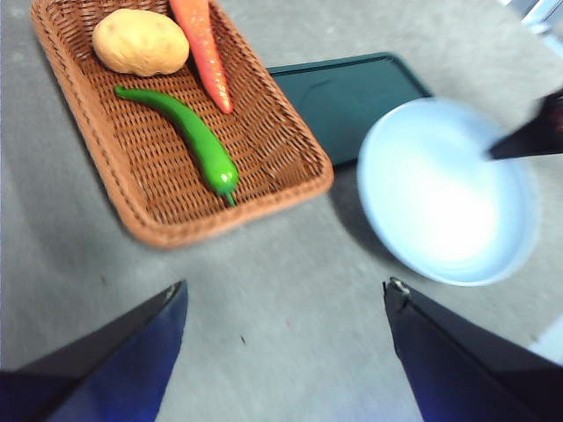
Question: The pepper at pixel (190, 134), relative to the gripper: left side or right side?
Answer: Left.

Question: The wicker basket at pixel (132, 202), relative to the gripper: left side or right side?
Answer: Left.

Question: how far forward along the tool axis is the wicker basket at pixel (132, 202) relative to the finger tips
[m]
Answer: 0.162 m.

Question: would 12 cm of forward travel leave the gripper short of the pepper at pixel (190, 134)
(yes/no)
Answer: Yes.

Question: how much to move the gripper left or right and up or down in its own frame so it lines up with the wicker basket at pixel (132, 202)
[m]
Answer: Left by 0.114 m / down by 0.025 m.

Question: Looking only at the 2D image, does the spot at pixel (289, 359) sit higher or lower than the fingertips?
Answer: Lower.

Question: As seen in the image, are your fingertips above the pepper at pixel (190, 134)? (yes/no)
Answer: No.

